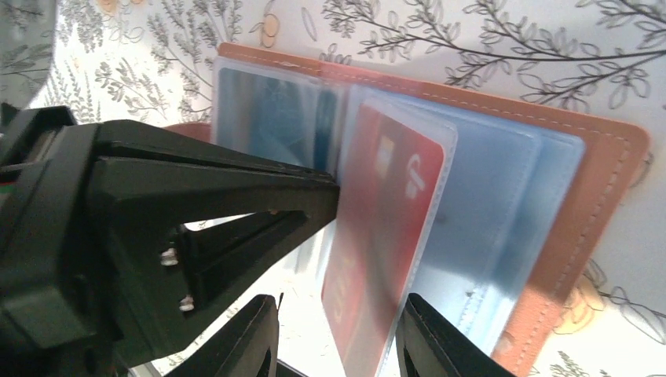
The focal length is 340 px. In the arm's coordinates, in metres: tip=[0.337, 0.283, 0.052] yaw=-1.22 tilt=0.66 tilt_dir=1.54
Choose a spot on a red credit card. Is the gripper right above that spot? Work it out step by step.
Red credit card: at (394, 165)
Spot straight below the gripper: (369, 290)
Error right in the picture ≈ 0.007 m
Error up in the picture ≈ 0.040 m
Picture right, in the arm's axes = (cos(yaw), sin(yaw)) = (cos(-1.22), sin(-1.22)) = (0.344, -0.939)
Picture up, in the arm's axes = (-sin(yaw), cos(yaw)) = (0.939, 0.344)
Move = error right × picture right + error up × picture up = 0.007 × (0.344, -0.939) + 0.040 × (0.939, 0.344) = (0.040, 0.007) m
Target = tip + move = (0.337, 0.283) + (0.040, 0.007) = (0.377, 0.290) m
Distance to move = √(0.040² + 0.007²) = 0.041 m
Lined up (within 0.02 m)? 0.041 ≥ 0.02, so no
